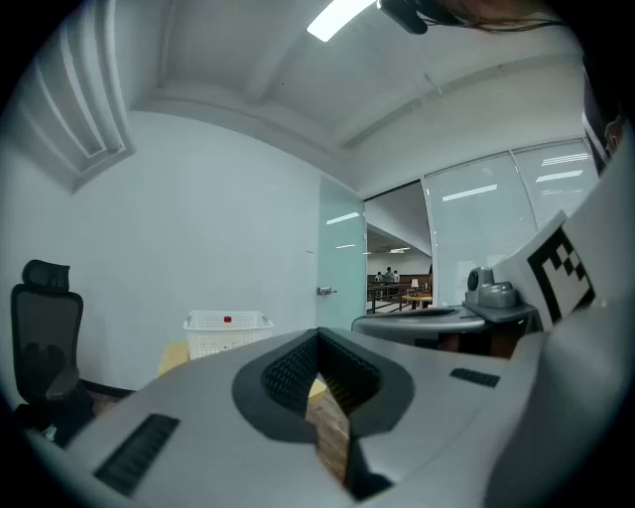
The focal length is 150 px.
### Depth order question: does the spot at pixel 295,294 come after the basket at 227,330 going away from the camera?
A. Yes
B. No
A

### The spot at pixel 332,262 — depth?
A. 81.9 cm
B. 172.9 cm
B

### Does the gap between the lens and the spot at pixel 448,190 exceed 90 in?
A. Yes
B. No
B

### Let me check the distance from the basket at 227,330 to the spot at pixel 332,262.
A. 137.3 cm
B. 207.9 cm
A

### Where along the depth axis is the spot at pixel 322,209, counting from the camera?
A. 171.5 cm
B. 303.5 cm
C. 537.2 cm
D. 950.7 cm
A

